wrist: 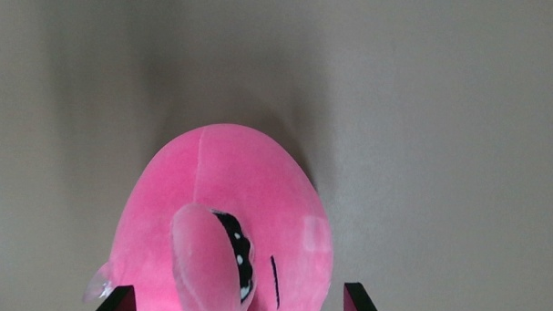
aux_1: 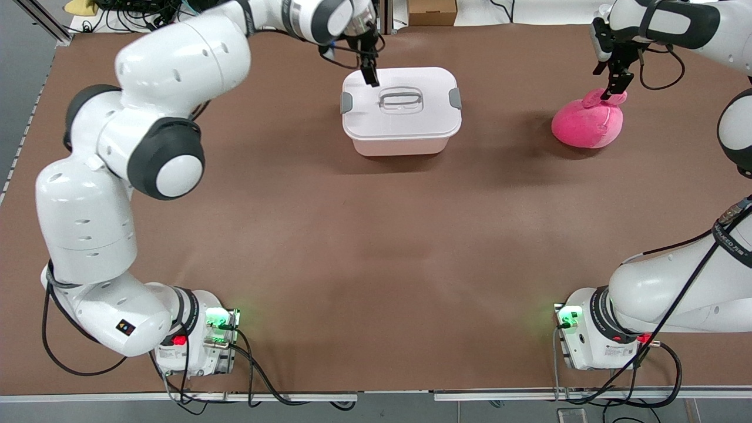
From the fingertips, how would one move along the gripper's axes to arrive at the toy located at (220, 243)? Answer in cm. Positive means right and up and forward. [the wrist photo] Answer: -0.9, 2.2, 0.2
